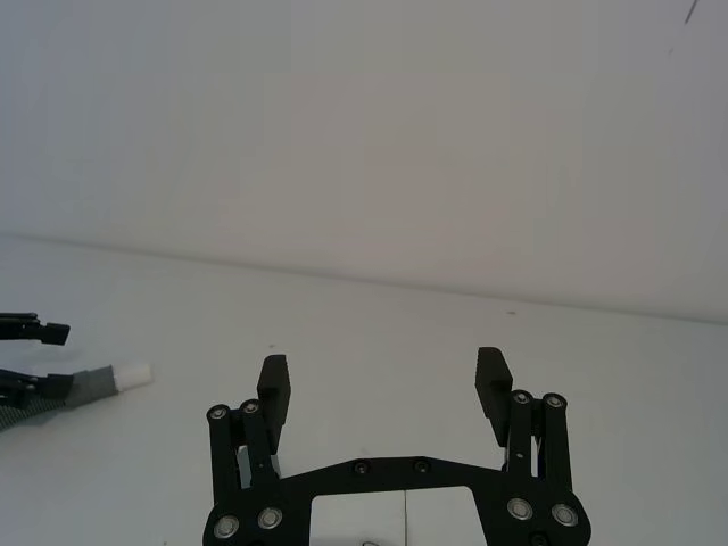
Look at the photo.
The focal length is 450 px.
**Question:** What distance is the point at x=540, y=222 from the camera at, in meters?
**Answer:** Around 0.537 meters.

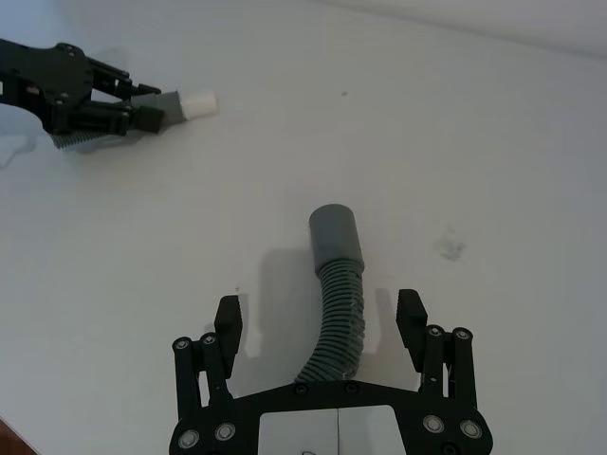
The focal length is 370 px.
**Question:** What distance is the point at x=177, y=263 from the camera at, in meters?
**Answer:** Around 0.231 meters.

